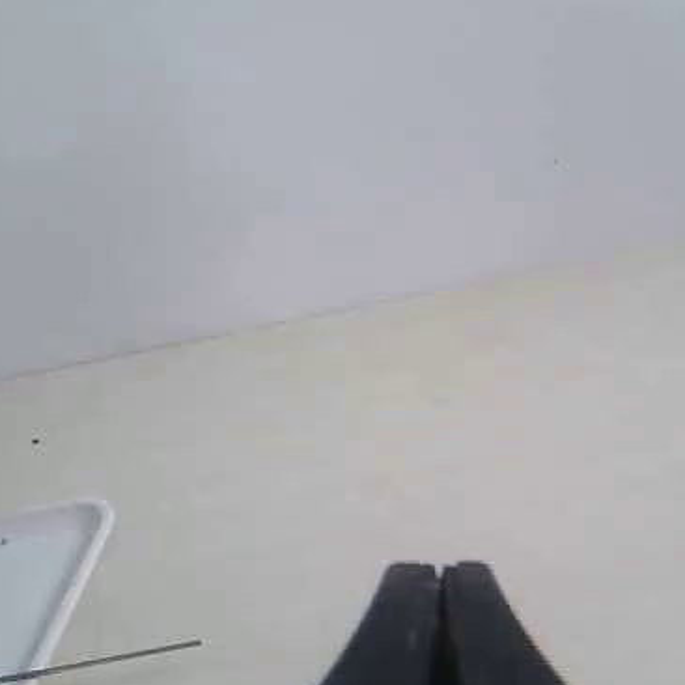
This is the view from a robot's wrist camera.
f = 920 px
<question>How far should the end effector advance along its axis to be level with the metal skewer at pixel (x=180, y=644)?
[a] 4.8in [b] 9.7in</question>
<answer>[b] 9.7in</answer>
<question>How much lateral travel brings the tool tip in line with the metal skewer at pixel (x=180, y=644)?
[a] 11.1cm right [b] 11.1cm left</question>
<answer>[b] 11.1cm left</answer>
